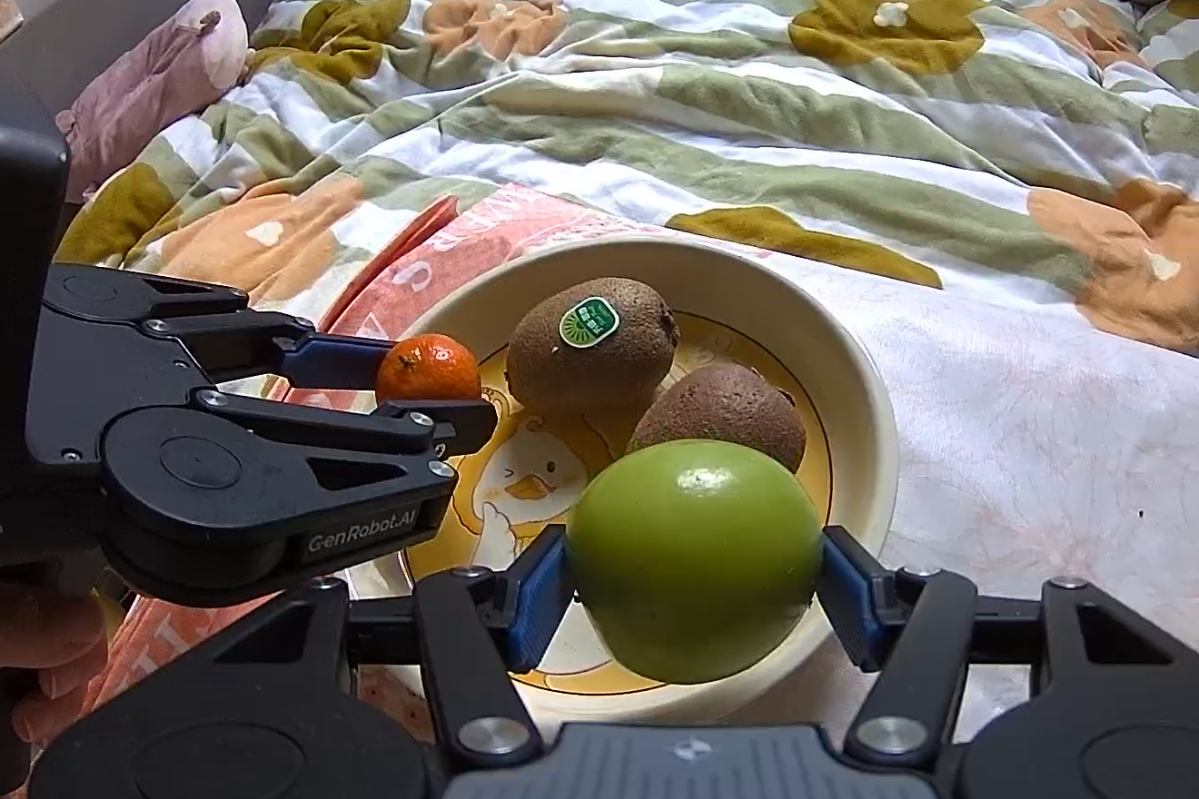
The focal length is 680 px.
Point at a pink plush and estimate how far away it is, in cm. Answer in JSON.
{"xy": [188, 60], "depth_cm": 69.3}
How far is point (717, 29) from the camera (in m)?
0.81
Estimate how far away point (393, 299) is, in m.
0.32
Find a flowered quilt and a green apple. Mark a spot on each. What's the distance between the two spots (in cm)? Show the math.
Flowered quilt: pixel (1142, 174), depth ≈ 57.2 cm
Green apple: pixel (692, 547), depth ≈ 11.4 cm
Difference across the image ≈ 53.5 cm
Depth difference = 57.2 - 11.4 = 45.8 cm
Distance = √(difference across the image² + depth difference²) = √(53.5² + 45.8²) = 70.4 cm
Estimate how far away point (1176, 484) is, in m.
0.22
